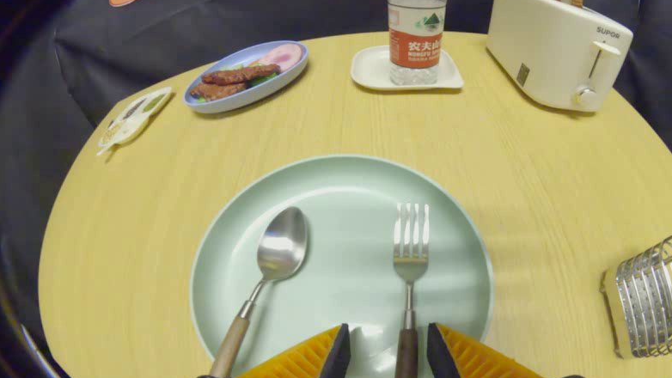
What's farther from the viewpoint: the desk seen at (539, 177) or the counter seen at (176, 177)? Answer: The counter
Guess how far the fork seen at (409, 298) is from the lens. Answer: 16.3 centimetres
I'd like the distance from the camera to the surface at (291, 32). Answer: 55.2 centimetres
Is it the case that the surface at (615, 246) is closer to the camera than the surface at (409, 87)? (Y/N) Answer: Y
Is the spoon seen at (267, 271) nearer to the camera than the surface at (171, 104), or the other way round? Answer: The spoon seen at (267, 271)
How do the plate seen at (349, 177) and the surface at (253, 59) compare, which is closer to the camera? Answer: The plate seen at (349, 177)
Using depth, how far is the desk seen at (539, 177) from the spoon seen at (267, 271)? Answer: 25.6 centimetres
